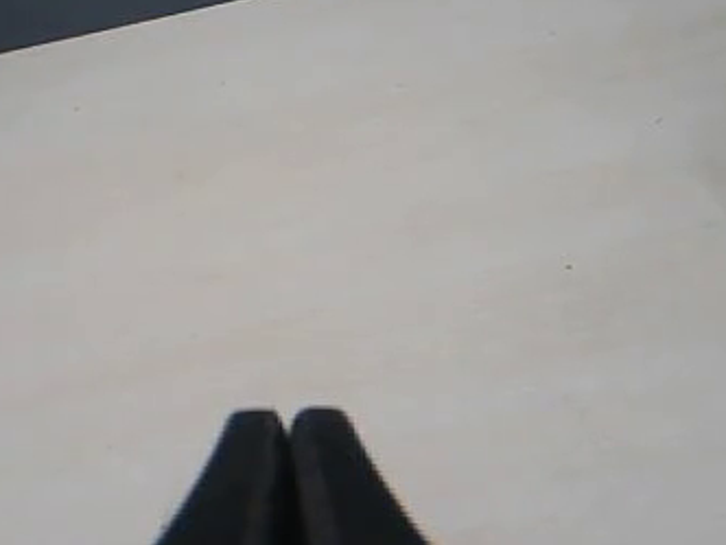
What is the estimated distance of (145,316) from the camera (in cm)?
42.8

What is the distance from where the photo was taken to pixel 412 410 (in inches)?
14.62

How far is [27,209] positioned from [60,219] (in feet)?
0.072

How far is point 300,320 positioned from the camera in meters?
0.414

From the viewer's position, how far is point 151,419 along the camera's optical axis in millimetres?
384

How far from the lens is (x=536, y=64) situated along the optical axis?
0.538 metres

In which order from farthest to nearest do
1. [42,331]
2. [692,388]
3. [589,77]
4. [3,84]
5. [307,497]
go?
[3,84], [589,77], [42,331], [692,388], [307,497]

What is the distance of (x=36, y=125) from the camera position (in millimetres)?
564

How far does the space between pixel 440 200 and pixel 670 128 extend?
0.107 m

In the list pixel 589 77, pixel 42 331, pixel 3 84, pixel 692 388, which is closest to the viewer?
pixel 692 388

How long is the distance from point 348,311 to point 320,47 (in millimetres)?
222

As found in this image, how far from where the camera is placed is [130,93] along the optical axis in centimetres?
57.7

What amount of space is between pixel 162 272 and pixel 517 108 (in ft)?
0.610

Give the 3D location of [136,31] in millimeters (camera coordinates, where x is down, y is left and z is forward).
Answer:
(-146, 137, 639)

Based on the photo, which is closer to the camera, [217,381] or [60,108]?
[217,381]

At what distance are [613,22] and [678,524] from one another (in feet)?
1.016

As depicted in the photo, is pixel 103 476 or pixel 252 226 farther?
pixel 252 226

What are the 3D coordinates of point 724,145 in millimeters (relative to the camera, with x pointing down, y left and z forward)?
(-54, -150, 464)

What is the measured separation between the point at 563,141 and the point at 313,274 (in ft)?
0.434

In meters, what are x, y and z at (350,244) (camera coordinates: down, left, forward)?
(-0.012, 0.005, 0.447)

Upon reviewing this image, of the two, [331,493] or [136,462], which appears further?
[136,462]

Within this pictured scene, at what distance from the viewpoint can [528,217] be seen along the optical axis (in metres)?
0.445

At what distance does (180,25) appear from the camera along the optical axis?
25.07 inches
